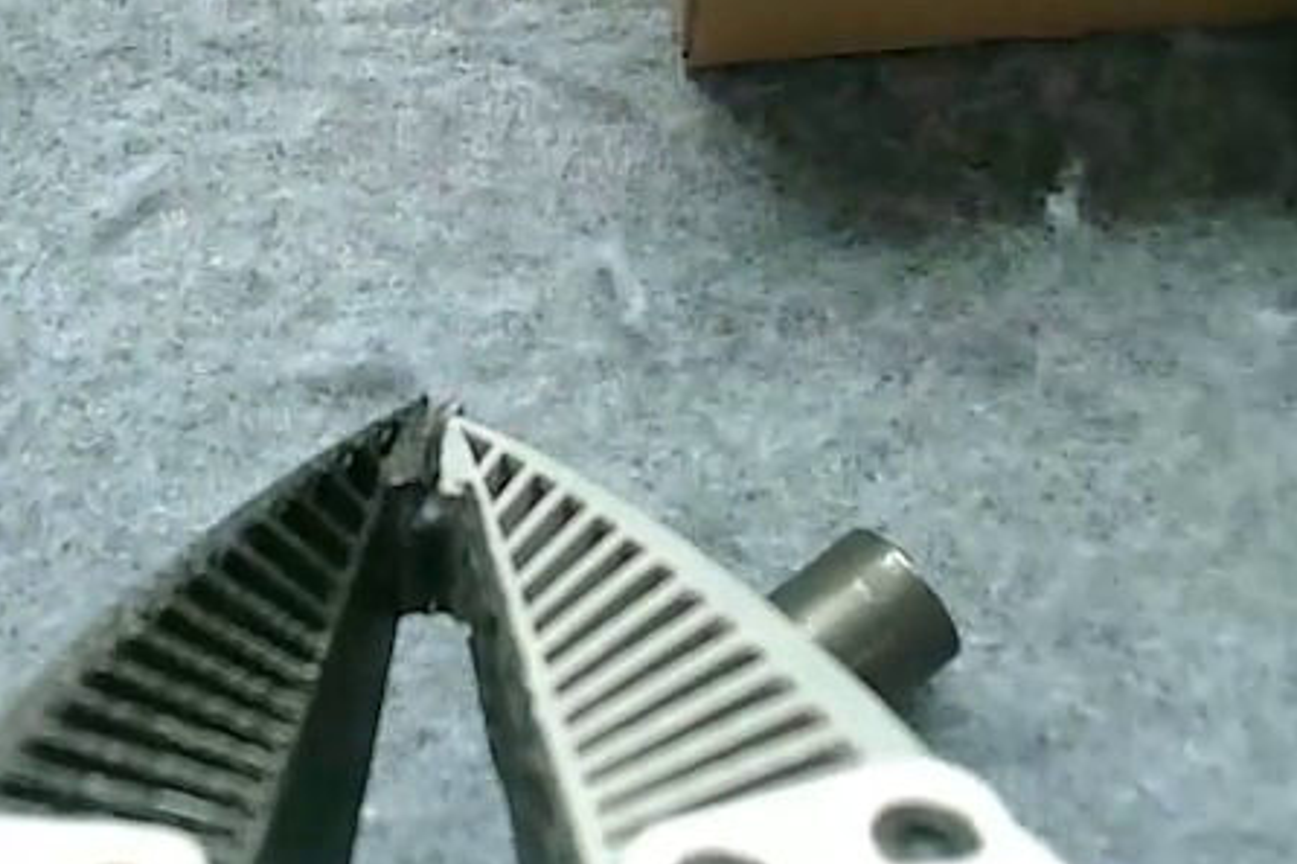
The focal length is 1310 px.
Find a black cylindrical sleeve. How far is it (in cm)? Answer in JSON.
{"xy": [873, 609], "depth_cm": 14.6}
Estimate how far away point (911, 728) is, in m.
0.156
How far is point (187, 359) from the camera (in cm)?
18.1
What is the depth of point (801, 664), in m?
0.093
